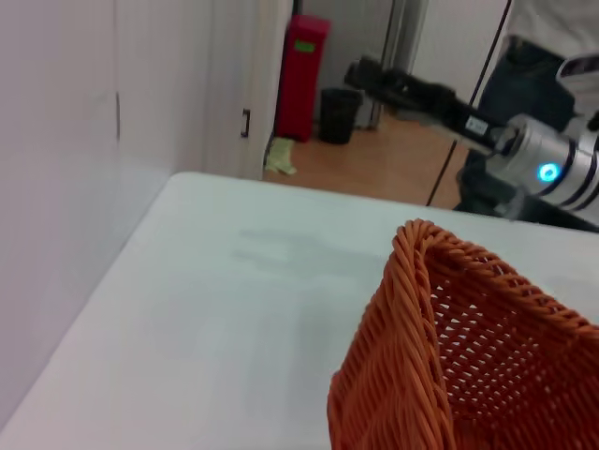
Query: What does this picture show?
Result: It shows a woven basket on a white table with a robot arm nearby in an indoor room.
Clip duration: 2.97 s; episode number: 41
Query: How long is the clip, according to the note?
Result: 2.97 s
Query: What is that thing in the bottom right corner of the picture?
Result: It is a reddish-orange woven basket.
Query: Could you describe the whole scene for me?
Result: A reddish-orange woven basket sits at the lower right on a white tabletop, with a robot arm bearing a glowing blue ring reaching in from the right. Pale panels run along the left side. In the background, a red bin and a small black bin stand on a brownish floor.
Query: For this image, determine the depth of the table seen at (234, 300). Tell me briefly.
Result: That's 0.557 m.
